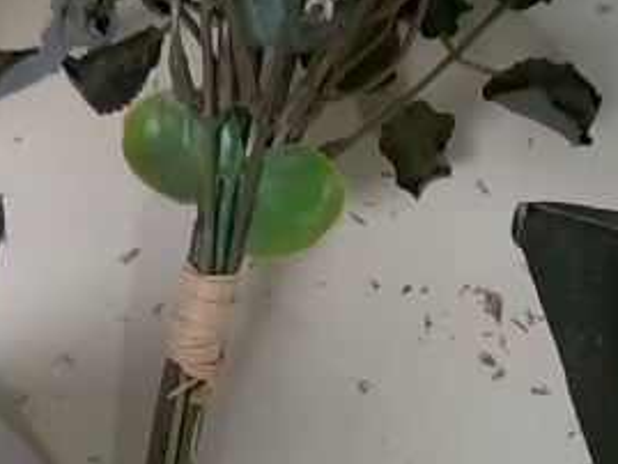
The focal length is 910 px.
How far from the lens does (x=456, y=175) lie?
0.208 m

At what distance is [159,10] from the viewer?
171mm

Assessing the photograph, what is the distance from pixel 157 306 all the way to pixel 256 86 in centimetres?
7.2

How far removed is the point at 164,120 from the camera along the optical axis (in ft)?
0.582

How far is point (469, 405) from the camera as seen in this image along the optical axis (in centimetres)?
21.6

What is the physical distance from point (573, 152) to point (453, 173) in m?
0.026

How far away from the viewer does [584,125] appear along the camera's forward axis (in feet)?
0.631

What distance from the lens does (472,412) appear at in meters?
0.216

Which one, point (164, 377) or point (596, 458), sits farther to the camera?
point (164, 377)

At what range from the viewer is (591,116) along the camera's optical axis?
0.192 metres

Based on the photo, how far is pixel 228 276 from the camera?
18.7 cm

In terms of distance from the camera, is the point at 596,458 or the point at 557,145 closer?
the point at 596,458

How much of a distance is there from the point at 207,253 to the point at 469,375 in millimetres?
70

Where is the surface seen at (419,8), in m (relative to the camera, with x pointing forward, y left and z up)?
(0.181, -0.022, 0.045)

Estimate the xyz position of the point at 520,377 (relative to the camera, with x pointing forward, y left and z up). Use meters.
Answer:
(0.214, -0.046, -0.032)

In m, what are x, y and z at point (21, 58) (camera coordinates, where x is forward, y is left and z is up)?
(0.182, 0.060, 0.036)

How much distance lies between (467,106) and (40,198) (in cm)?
10.3

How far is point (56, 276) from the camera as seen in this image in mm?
217

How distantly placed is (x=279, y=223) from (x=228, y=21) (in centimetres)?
4.1

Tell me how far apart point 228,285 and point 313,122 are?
0.041 metres
